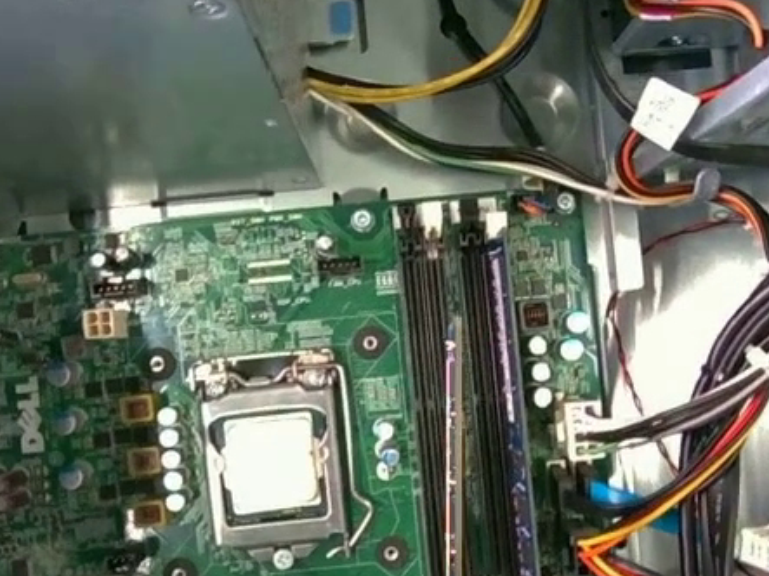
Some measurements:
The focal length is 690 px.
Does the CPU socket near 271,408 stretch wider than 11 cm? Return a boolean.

false

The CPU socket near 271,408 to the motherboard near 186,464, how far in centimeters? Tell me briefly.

Around 3.6 cm.

